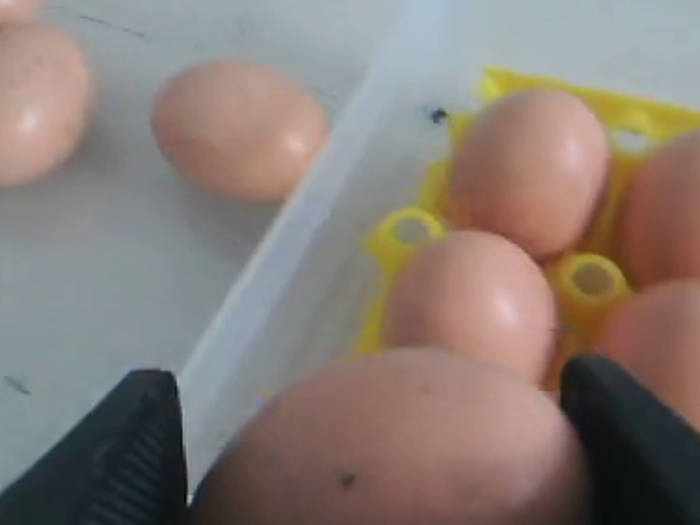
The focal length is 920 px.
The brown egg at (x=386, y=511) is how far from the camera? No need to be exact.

Approximately 3 in.

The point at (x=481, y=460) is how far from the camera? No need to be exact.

Approximately 4 in.

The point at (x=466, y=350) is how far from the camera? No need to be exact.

Approximately 8 in.

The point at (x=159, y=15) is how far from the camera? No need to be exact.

Approximately 14 in.

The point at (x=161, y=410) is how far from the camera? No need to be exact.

Approximately 4 in.

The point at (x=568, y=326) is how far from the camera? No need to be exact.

Approximately 9 in.

